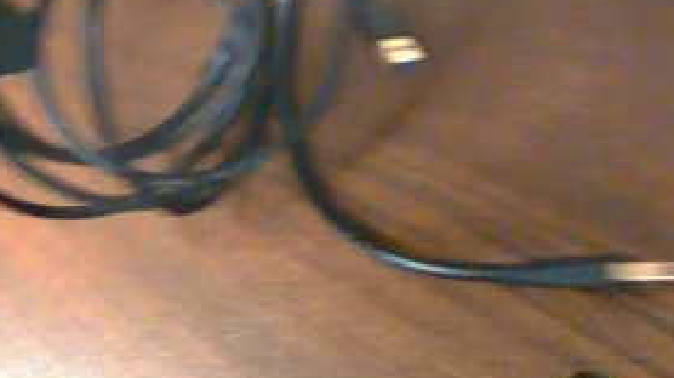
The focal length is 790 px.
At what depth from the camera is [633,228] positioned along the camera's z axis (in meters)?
0.241

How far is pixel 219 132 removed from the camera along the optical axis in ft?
1.067

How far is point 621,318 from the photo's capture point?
23.3cm

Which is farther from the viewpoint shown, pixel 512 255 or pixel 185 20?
pixel 185 20

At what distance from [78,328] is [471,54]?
0.190m

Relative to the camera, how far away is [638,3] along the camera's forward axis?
0.888 feet

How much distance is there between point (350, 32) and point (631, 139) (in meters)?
0.116

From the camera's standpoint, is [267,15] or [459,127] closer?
[459,127]

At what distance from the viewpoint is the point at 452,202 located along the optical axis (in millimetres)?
270

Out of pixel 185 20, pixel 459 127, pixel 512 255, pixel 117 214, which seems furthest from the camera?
pixel 185 20

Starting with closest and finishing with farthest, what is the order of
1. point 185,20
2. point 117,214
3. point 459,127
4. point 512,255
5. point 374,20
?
point 512,255, point 459,127, point 374,20, point 117,214, point 185,20

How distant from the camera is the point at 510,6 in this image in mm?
293

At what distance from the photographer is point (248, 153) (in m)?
0.316

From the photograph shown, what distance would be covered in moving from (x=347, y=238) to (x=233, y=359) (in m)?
0.059

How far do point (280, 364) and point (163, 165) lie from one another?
0.346ft

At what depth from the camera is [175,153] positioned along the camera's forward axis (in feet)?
1.084

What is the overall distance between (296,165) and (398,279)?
64mm

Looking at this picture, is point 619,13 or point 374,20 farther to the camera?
point 374,20

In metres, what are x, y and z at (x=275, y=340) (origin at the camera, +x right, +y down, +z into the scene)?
(-0.022, 0.052, 0.277)

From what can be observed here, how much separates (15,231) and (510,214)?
237mm

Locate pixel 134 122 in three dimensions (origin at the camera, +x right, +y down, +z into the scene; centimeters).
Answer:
(-9.5, -3.1, 36.1)

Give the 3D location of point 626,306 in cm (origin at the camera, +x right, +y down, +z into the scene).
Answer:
(7.5, 3.1, 23.3)

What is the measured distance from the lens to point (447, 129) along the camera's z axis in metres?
0.283
